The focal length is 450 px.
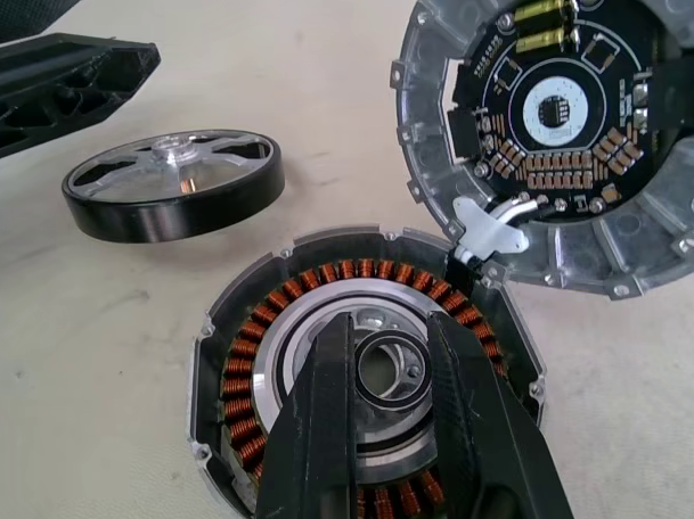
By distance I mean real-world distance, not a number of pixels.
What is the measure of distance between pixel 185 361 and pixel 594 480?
0.421 ft

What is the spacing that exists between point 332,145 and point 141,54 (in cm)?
10.4

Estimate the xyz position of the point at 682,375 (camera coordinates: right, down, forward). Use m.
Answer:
(0.103, 0.036, 0.138)

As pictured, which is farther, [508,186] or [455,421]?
[508,186]

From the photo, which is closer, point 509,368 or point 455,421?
point 455,421

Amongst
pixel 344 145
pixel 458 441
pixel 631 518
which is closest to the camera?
pixel 458 441

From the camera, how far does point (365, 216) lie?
193 millimetres

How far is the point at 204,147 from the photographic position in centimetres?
18.6

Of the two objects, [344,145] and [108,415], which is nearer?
[108,415]

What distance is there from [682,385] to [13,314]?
233 mm

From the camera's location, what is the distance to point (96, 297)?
17.3cm

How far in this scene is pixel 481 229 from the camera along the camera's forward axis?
12.5 centimetres

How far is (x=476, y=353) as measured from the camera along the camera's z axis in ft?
0.268

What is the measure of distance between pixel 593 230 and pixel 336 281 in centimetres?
7.1

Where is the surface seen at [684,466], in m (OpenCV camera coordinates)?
(0.091, 0.056, 0.122)

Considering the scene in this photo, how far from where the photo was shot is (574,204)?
11.0cm

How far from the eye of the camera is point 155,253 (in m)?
0.187

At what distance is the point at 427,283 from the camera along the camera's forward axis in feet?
0.456

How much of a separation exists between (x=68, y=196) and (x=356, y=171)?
0.119 m

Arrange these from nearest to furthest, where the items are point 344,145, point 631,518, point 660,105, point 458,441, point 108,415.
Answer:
point 458,441 → point 660,105 → point 631,518 → point 108,415 → point 344,145

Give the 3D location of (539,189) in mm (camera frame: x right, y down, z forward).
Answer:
(49, -18, 115)

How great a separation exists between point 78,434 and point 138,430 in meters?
0.019

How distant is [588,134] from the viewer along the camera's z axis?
0.334 feet
